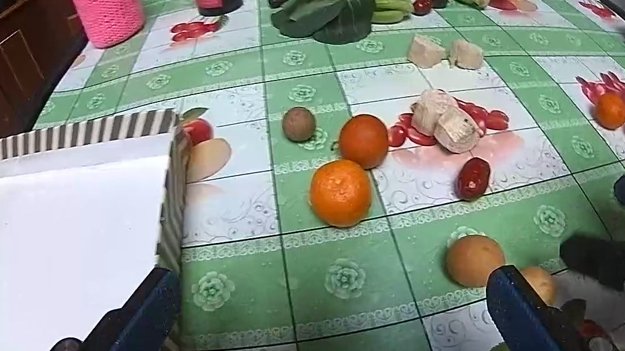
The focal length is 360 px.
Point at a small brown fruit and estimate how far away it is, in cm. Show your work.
Pixel: (299, 124)
Edges: (298, 107), (298, 142)
Span in the image = 142 − 107 = 35 px
True span ≈ 2.3 cm
Depth = focal length × true span ÷ span in the image = 360 × 2.3 ÷ 35 = 23.7 cm
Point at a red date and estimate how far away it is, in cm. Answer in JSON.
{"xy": [472, 179], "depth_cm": 19.2}
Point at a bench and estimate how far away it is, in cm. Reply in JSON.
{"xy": [352, 284], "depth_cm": 17.0}
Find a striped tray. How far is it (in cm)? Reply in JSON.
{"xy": [29, 249], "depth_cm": 16.9}
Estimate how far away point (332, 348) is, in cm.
14.7
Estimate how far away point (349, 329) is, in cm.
15.4
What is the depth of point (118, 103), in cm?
28.0
